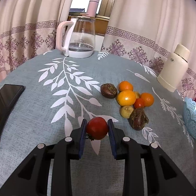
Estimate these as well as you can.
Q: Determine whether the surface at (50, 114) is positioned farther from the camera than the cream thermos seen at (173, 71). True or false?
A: false
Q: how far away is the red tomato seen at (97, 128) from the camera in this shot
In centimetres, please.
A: roughly 10.2 cm
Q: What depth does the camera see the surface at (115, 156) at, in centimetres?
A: roughly 6.5 cm
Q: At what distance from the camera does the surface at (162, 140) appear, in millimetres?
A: roughly 151 mm
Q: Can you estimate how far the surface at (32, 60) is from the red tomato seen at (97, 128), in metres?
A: roughly 0.337 m
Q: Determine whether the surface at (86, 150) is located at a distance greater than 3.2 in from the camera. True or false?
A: true
